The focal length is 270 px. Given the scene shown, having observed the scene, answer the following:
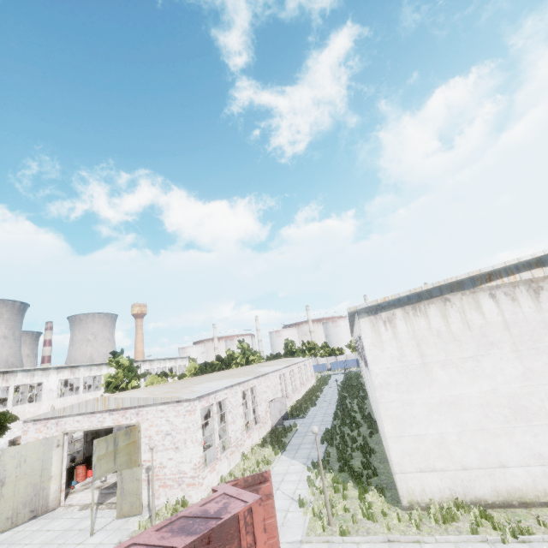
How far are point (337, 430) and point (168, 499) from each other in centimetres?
1375

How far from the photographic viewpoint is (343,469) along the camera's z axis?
586 inches

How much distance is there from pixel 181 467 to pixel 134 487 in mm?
2276

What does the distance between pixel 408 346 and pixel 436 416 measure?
2.87 meters

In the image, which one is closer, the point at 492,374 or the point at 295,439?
the point at 492,374

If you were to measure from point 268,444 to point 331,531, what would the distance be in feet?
34.8

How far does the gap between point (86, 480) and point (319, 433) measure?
1744 cm

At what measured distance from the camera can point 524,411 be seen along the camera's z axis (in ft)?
34.5

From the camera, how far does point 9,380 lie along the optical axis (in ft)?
116

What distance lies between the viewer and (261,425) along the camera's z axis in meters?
24.2

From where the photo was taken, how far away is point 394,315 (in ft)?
41.1

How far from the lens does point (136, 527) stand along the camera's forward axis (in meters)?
12.5

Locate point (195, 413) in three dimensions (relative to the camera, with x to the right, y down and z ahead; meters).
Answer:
(-4.39, 7.80, 15.37)

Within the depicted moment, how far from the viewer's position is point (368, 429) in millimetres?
21406

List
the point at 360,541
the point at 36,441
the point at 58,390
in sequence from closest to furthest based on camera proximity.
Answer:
the point at 360,541 → the point at 36,441 → the point at 58,390

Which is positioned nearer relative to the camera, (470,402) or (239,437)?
(470,402)

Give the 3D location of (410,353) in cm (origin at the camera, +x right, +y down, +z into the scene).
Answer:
(598, 347, 1199)

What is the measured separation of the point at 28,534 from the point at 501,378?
23064 millimetres

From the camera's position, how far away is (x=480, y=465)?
10.5 meters

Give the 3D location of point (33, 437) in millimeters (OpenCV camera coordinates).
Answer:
(-15381, 10501, 17547)

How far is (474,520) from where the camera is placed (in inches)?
368

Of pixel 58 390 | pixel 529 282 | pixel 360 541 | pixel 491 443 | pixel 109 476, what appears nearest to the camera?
pixel 360 541

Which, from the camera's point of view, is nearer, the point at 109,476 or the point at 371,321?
the point at 371,321
